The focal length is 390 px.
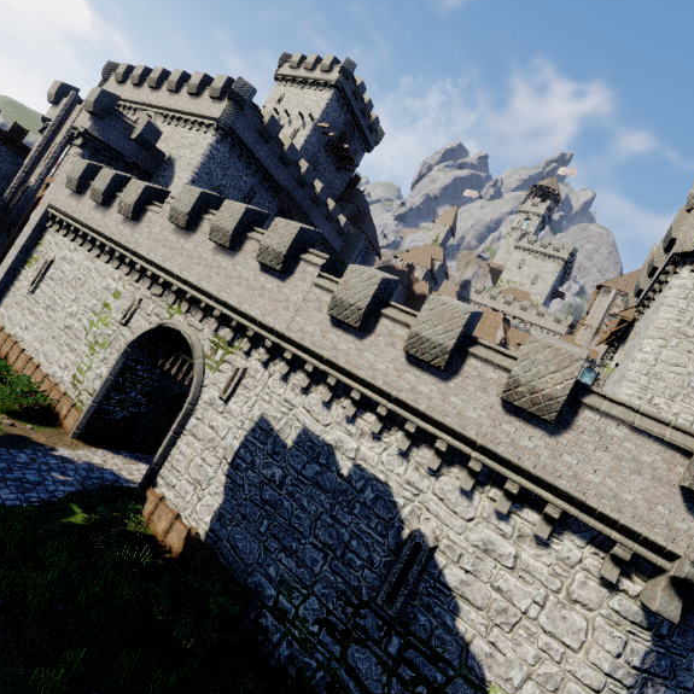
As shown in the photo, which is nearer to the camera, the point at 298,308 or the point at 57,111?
the point at 298,308

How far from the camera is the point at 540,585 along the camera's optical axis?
909 cm

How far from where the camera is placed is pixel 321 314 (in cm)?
1325

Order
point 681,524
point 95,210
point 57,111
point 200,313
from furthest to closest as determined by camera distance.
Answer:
point 57,111 > point 95,210 > point 200,313 > point 681,524

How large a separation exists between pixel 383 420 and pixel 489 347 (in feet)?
12.3

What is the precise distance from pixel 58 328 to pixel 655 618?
2555cm

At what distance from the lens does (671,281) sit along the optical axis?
54.7 feet

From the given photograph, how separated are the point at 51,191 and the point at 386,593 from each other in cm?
2813

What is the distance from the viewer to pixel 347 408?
12.2 meters

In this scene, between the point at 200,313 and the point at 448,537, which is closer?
the point at 448,537

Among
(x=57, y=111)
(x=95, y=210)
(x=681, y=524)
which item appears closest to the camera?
(x=681, y=524)

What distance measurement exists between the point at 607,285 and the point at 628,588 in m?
47.7

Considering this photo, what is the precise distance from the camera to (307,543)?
460 inches

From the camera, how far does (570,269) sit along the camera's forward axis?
3112 inches

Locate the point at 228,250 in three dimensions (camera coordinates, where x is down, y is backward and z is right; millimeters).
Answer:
(-3949, -15956, -4827)

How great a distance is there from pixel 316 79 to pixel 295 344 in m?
44.4

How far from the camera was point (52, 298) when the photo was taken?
69.6ft

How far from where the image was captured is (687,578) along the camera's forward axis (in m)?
7.62

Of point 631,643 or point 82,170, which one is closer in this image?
point 631,643

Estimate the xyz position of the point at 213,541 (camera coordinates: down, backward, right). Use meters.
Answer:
(6.52, -13.01, -4.47)

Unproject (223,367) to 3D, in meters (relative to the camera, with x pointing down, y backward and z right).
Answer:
(0.80, -14.94, -4.71)

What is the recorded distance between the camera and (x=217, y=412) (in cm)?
1444

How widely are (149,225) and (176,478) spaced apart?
12.0m
